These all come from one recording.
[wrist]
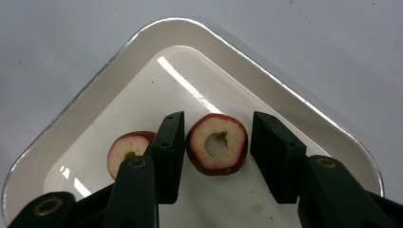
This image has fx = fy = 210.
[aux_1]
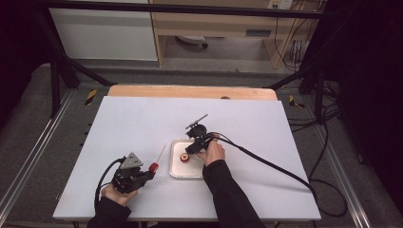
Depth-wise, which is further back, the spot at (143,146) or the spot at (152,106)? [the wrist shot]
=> The spot at (152,106).
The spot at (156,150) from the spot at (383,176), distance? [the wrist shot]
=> 11.8 centimeters.
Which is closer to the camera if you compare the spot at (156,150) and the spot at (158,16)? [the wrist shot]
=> The spot at (156,150).
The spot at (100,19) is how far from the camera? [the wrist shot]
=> 14.7 centimeters.
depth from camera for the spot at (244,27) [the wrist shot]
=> 13.2 centimeters.
